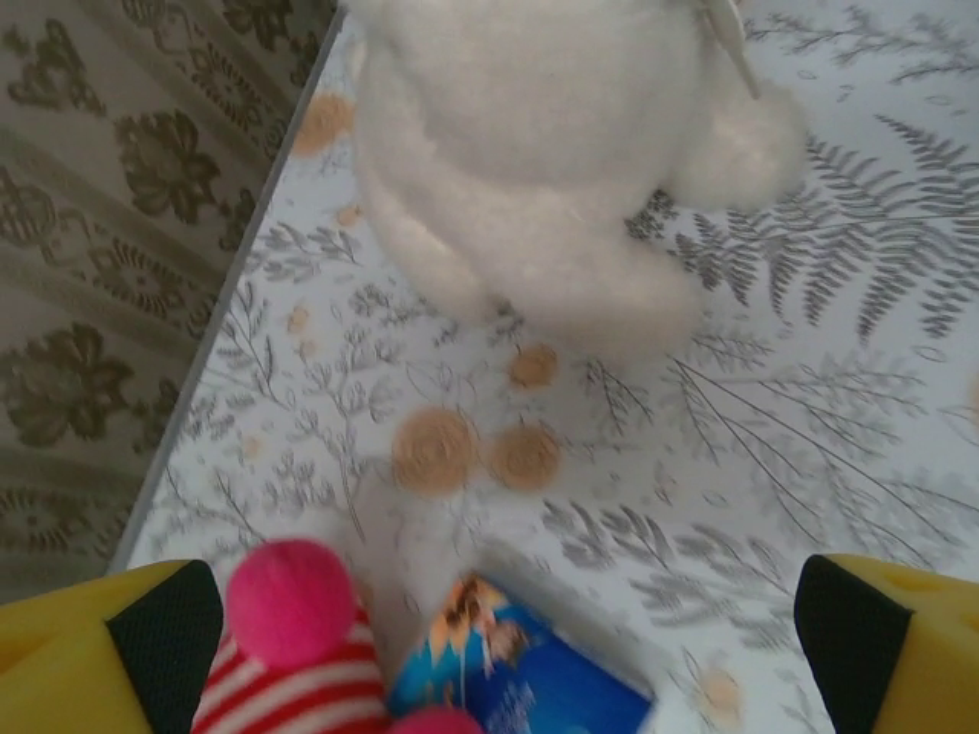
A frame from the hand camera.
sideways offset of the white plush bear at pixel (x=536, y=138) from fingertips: 7 mm to the right
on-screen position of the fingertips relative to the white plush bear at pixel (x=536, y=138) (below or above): Below
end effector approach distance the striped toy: 54 mm
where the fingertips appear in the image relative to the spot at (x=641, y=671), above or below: Above
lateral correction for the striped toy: Left
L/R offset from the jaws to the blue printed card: 8 mm to the right
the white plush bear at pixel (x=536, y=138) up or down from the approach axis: Up
